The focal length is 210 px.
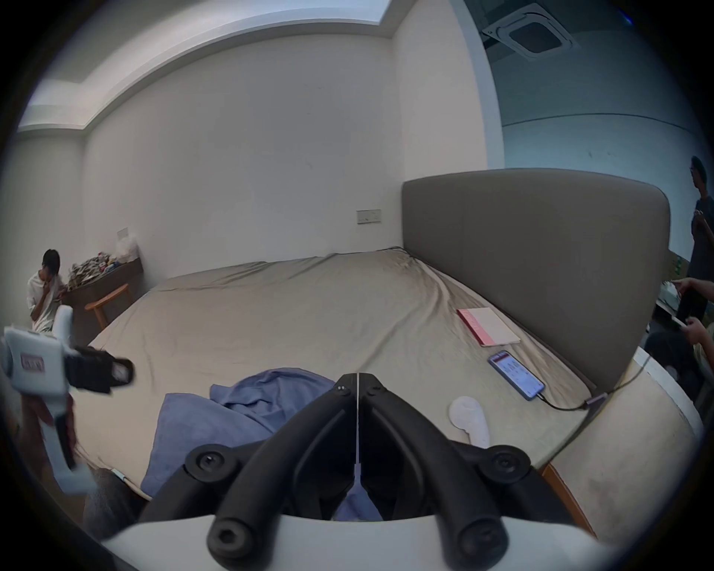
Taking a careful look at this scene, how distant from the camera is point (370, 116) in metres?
1.18

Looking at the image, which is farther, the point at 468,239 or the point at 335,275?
the point at 335,275

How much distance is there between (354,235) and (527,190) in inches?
46.25

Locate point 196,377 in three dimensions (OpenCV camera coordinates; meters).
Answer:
(-0.440, 0.252, 0.437)

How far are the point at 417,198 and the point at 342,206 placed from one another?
0.52 m

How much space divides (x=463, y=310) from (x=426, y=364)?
1.047 ft

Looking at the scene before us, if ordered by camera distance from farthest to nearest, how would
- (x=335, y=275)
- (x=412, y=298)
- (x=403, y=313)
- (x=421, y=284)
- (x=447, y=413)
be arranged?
(x=335, y=275), (x=421, y=284), (x=412, y=298), (x=403, y=313), (x=447, y=413)

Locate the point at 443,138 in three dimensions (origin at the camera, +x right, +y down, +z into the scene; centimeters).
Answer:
(44.8, -76.6, 86.0)

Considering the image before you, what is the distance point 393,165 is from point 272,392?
1.52m

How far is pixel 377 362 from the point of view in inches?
20.15

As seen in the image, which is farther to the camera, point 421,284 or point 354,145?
point 354,145

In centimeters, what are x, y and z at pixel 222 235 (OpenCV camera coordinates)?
(-97.3, -36.5, 130.7)

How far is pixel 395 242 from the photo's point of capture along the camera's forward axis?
1.57 metres

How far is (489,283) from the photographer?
69.9cm

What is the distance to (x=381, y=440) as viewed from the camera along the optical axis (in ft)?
0.23

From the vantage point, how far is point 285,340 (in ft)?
1.99

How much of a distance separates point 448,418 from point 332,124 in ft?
5.35

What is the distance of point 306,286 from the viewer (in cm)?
100.0

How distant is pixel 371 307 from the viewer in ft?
2.55

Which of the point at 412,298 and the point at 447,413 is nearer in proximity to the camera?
the point at 447,413

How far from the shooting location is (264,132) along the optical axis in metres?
1.10

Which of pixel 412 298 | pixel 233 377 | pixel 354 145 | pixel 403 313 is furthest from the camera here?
pixel 354 145

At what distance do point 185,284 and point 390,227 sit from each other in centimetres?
153.0
